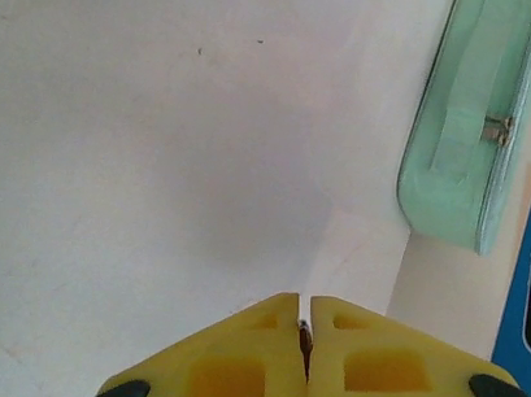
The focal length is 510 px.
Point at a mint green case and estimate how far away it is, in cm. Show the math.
Pixel: (465, 140)
Edge pixels: (423, 98), (522, 125)
Apparent span = √((522 − 423)² + (125 − 98)²) = 103 px
Real span ≈ 9.0 cm
Distance from the camera = focal length × real span ÷ apparent span = 510 × 9.0 ÷ 103 = 44.6 cm
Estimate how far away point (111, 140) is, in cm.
13.6
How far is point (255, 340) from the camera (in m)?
0.07
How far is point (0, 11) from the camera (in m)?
0.10
